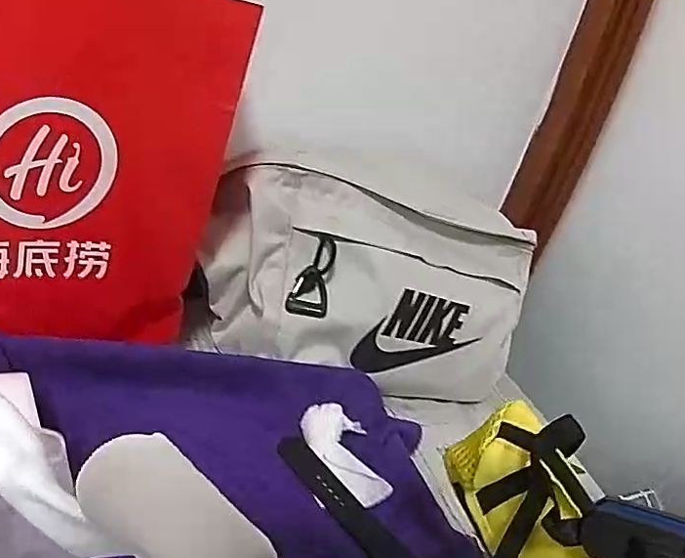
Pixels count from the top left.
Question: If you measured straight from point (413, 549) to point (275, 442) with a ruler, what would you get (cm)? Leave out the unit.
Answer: 12.4

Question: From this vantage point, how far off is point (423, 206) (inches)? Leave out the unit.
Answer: 20.2

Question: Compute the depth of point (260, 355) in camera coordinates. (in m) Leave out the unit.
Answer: 0.461

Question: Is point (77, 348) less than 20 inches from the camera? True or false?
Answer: true

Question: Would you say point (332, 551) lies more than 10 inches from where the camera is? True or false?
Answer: true

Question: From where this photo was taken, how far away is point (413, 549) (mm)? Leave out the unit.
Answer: 359

